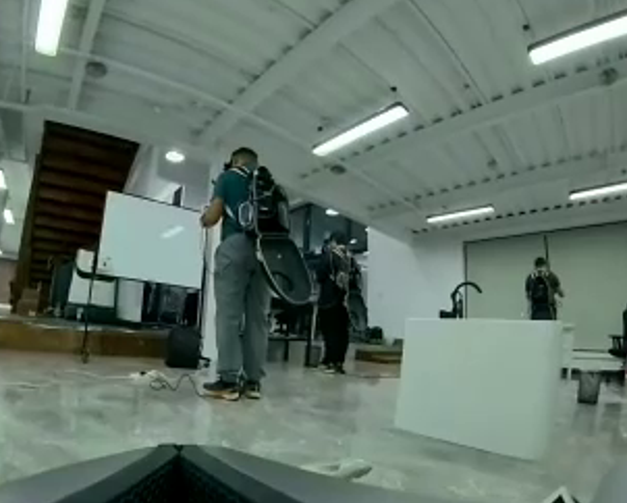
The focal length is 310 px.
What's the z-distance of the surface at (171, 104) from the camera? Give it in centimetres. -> 311.9 cm.
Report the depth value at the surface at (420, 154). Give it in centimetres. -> It's 446.5 cm away.
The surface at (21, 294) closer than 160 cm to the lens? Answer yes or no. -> No
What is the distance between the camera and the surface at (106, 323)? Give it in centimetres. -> Close to 298.2 cm.
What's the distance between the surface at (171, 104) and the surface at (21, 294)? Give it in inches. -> 123.4 in or so.
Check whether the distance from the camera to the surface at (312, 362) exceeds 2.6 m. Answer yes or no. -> Yes
